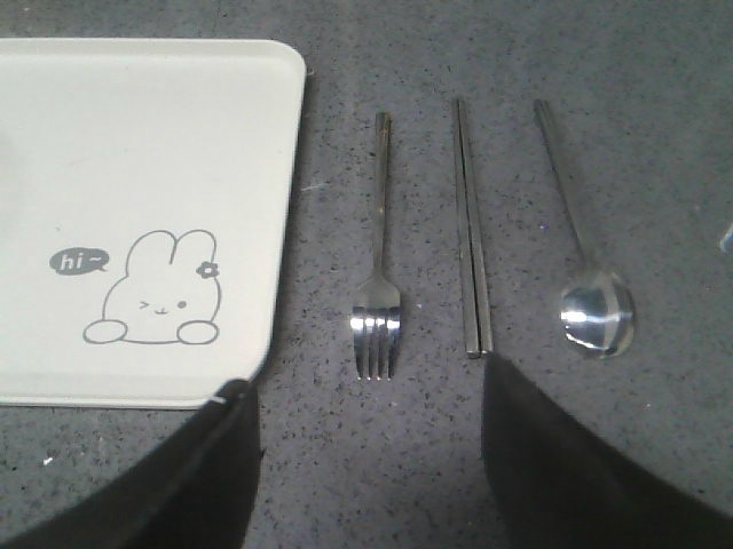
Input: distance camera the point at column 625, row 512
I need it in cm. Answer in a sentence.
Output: The distance from the camera to the point at column 625, row 512 is 6.6 centimeters.
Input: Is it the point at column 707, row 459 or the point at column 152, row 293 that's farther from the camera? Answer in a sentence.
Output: Between the point at column 707, row 459 and the point at column 152, row 293, the object deeper in the scene is the point at column 152, row 293.
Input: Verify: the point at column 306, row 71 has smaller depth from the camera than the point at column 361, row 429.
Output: no
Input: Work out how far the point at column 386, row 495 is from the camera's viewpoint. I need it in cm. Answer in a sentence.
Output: The point at column 386, row 495 lies at roughly 24.2 centimeters from the camera.
